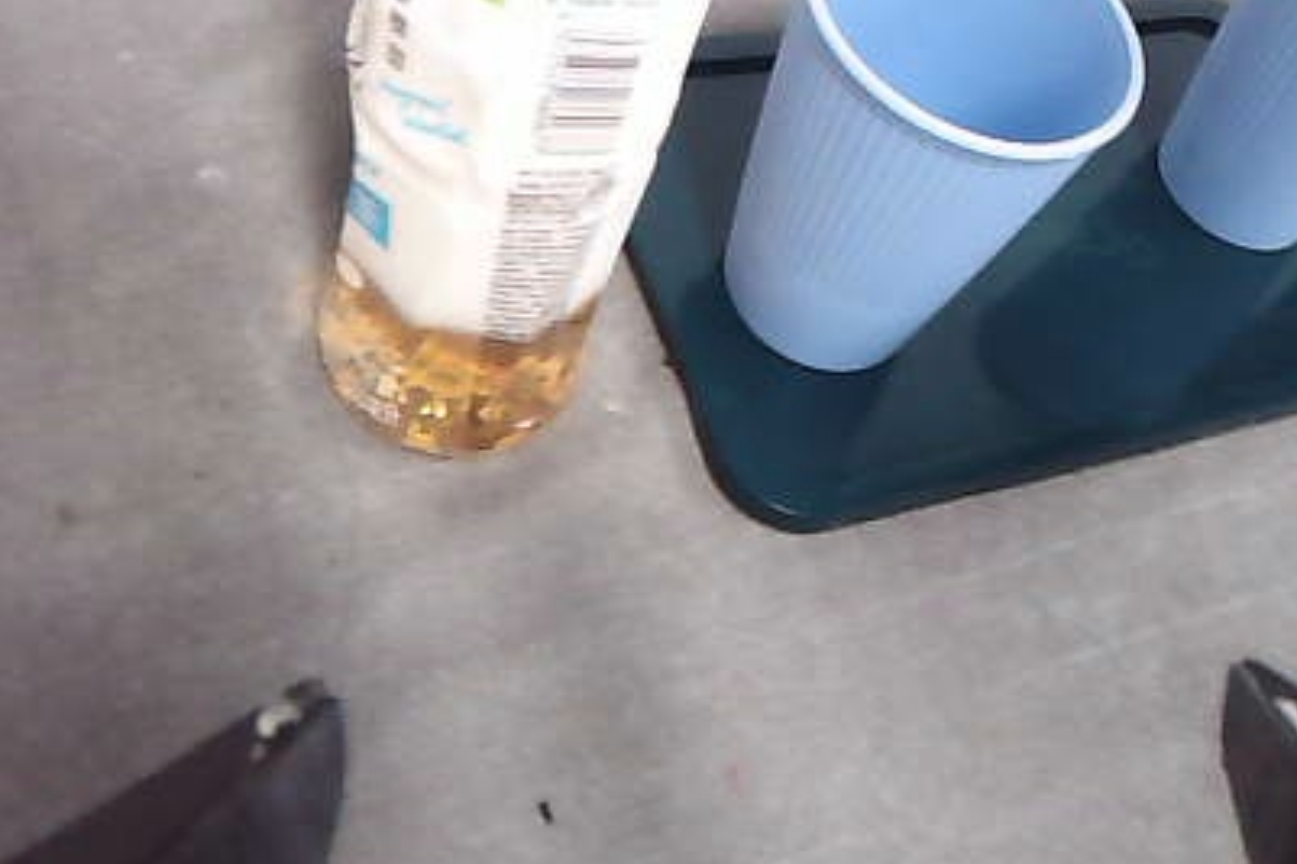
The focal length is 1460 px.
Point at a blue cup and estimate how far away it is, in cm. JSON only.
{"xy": [962, 59], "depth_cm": 37.8}
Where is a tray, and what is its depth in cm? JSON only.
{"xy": [1120, 334], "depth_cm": 43.8}
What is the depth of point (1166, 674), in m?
0.383
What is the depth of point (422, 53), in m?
0.250
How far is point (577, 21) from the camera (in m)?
0.238
